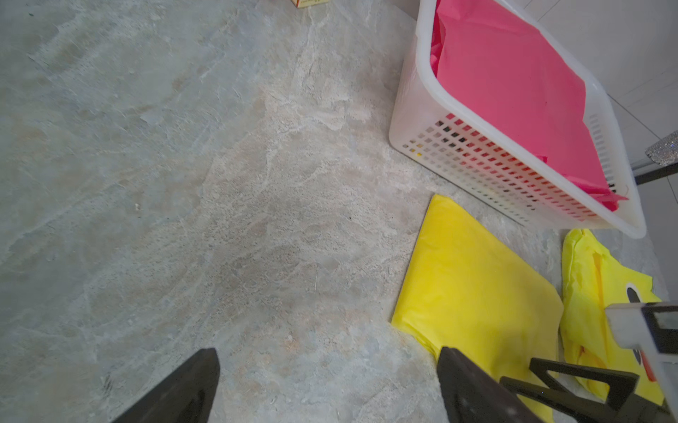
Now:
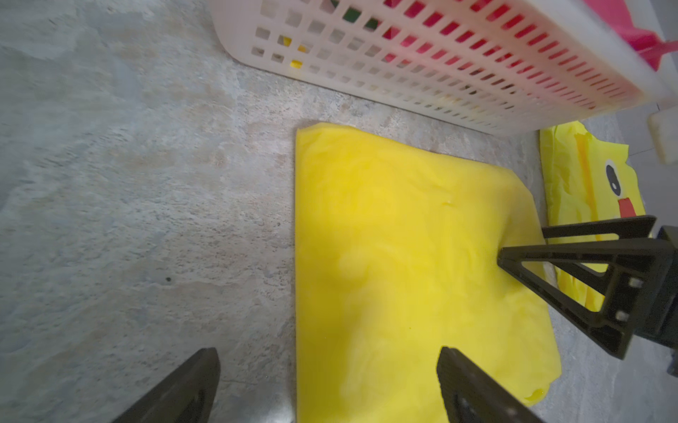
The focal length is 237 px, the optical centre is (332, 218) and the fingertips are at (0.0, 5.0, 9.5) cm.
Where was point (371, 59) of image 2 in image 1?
[454, 161]
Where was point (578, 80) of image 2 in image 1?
[564, 200]
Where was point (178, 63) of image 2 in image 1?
[369, 141]
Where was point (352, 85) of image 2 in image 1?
[441, 170]
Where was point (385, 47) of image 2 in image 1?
[462, 159]
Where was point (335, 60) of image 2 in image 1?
[437, 157]
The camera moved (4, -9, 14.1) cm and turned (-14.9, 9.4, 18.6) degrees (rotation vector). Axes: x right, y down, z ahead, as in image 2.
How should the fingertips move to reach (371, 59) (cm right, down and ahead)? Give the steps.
In image 1: (454, 161)
Lens distortion: small, but non-square pixels can throw off triangulation
Depth by eye ≈ 12.5 cm
Right of the camera ≈ 2.1 cm
Down from the camera ≈ -7.9 cm
Offset = (right, down, depth) - fingertips = (2.1, -7.9, 12.5) - (0.0, 5.0, 9.5) = (2.1, -12.9, 3.0) cm
Would closing now pinch that exact spot? no
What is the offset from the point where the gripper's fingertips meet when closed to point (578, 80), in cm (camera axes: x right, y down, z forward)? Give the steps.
In image 1: (564, 200)
Lens distortion: small
Without the rotation = (564, 200) rotated by (14.9, -9.4, -18.6) degrees = (489, 77)
Disparity in x = 489 - 578 = -89 px
Pixels from centre = 489 - 332 = 157 px
Depth = (focal length × move right - pixels from centre × move ahead) / disparity = (237 × 4 - 157 × 14.1) / (-89) = (948 - 2213.7) / (-89) = -1265.7 / (-89) = 14.2 cm
Right of the camera ≈ 14.8 cm
Down from the camera ≈ -7.8 cm
Offset = (right, down, depth) - fingertips = (14.8, -7.8, 14.2) - (0.0, 5.0, 9.5) = (14.8, -12.8, 4.7) cm
Would closing now pinch that exact spot? no
